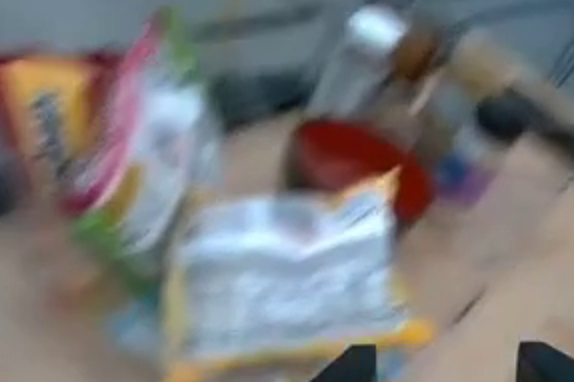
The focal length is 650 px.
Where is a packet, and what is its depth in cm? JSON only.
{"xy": [281, 291], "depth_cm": 31.7}
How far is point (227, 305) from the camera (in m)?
0.310
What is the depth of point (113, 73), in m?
0.323
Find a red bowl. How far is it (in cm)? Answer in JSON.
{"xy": [343, 155], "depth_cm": 50.1}
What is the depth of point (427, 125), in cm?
58.0
